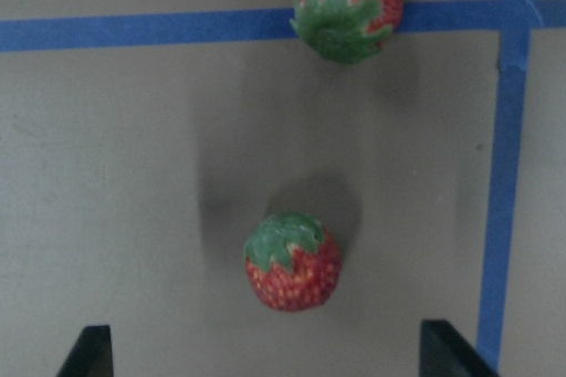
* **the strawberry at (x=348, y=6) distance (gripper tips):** 4.0 inches.
